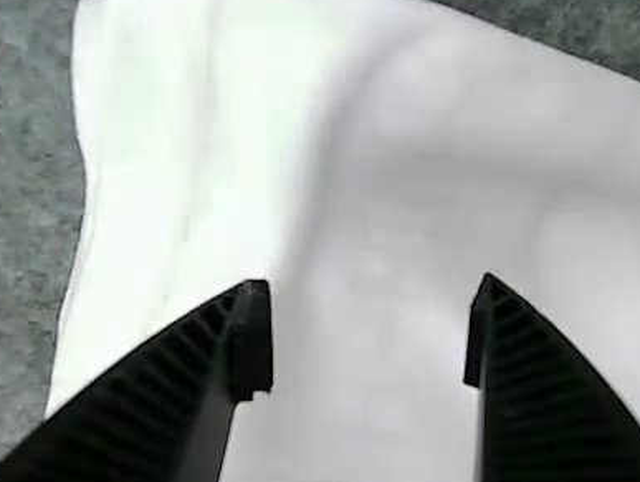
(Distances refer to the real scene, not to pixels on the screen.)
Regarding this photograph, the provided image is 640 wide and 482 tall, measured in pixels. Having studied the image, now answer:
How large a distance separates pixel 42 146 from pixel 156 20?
3.5 cm

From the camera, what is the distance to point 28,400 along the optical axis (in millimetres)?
172

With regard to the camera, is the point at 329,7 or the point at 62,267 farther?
the point at 62,267

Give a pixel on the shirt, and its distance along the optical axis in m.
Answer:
(487,173), 0.150 m

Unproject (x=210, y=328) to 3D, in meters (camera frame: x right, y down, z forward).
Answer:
(-0.017, 0.013, 0.117)

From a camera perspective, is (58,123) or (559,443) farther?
(58,123)

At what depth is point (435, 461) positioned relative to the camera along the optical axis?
0.588ft

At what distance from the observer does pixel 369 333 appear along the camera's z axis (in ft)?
0.54

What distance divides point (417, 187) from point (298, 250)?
27mm

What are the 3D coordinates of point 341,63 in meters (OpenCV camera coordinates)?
(0.004, -0.033, 0.138)

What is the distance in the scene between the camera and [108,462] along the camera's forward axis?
8.9cm

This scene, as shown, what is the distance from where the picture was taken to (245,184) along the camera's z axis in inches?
5.86

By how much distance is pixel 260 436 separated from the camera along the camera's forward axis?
17.8 centimetres

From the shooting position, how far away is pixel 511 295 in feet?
0.39

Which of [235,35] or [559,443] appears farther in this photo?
[235,35]

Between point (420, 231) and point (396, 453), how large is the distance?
5.7cm

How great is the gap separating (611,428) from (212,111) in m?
0.09

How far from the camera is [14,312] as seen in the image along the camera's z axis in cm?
16.2
